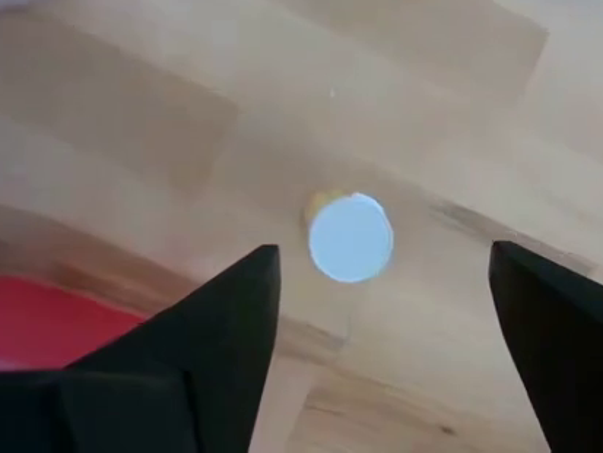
How far forward, along the gripper's axis, is the small orange-tinted medicine bottle from the tips of the jaws?
3.4 cm.
I need to line up with the small orange-tinted medicine bottle. How far sideways?
Roughly 1.0 cm left for the small orange-tinted medicine bottle.
